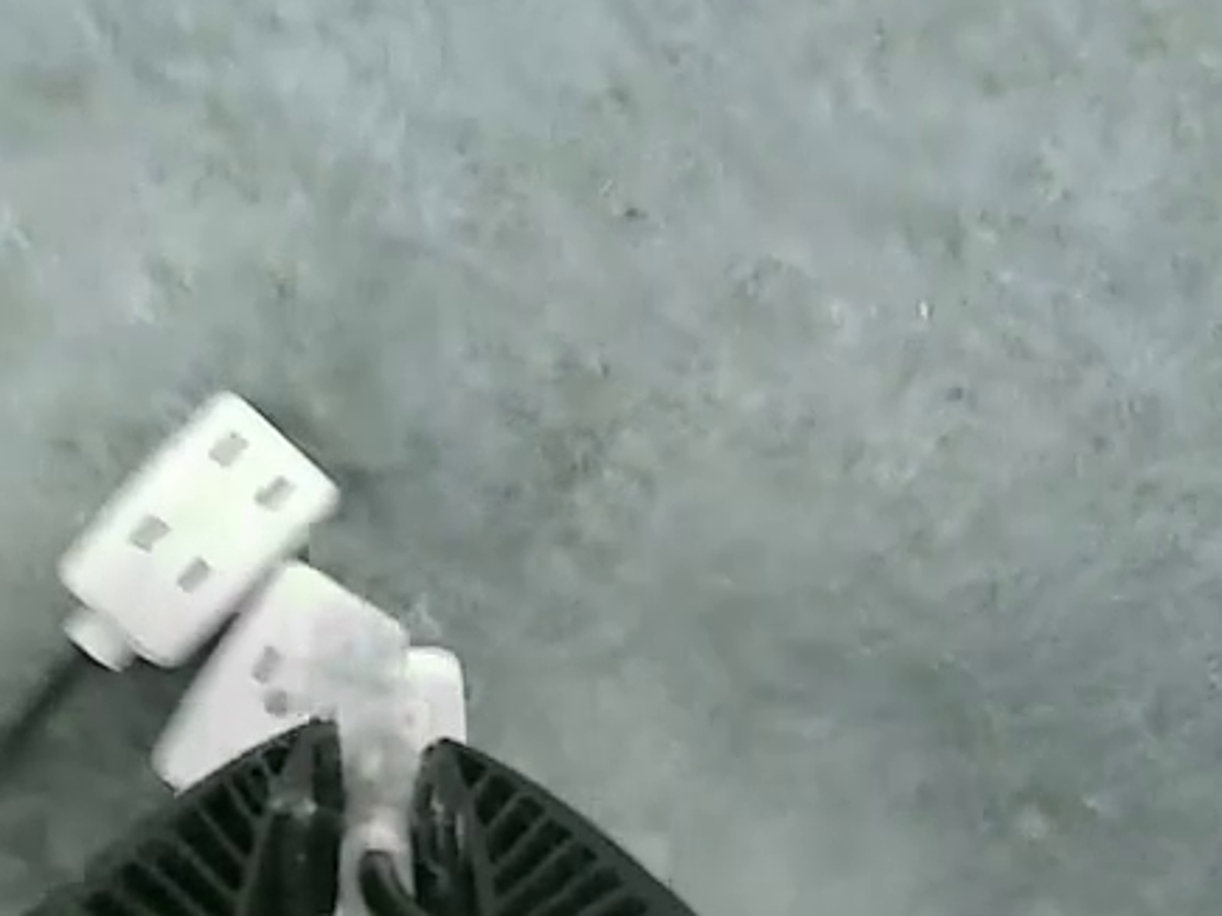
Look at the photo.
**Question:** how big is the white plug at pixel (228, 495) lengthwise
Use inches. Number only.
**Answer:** 2.2

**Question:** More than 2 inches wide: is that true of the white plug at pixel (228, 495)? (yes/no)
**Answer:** No

